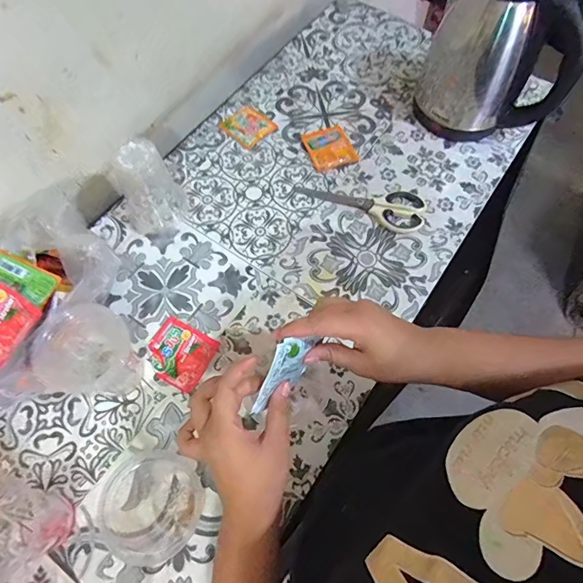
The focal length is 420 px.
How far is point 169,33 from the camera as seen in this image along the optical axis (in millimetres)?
599

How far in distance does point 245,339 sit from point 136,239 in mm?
222

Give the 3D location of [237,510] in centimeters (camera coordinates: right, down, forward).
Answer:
(-4.1, 16.7, 31.8)

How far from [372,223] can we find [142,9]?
16.50 inches

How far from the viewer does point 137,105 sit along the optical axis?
62.7 cm

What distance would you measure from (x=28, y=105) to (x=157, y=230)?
210 mm

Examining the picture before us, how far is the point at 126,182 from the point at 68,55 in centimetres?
15.6

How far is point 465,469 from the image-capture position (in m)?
0.24

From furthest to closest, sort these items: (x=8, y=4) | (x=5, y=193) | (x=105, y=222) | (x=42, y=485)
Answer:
(x=105, y=222) → (x=5, y=193) → (x=42, y=485) → (x=8, y=4)

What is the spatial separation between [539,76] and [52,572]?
39.78 inches

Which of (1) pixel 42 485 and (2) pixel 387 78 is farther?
(2) pixel 387 78

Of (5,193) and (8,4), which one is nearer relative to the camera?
(8,4)

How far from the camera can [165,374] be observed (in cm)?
52.0

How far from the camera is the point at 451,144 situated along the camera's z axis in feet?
2.24

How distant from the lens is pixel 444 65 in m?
0.64

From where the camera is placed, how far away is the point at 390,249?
60.5cm

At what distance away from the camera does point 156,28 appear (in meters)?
0.57

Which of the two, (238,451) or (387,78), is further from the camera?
(387,78)

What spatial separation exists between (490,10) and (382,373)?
0.50 metres

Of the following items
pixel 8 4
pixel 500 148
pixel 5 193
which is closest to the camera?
pixel 8 4

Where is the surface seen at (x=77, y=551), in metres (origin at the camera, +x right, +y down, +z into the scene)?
(-0.228, 0.277, 0.444)

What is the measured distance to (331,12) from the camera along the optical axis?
81.1cm

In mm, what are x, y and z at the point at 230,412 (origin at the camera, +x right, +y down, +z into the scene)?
(-48, 95, 329)
